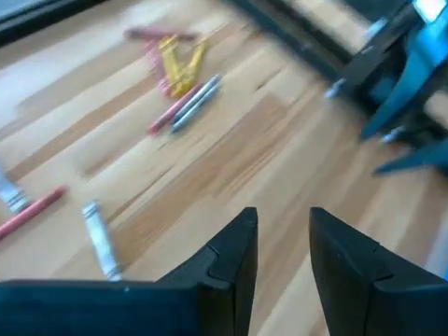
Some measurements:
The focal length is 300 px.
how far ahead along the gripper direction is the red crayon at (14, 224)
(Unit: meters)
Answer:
0.133 m
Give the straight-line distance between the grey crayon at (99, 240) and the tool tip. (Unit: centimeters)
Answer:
23.4 cm
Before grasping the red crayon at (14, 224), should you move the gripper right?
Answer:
no
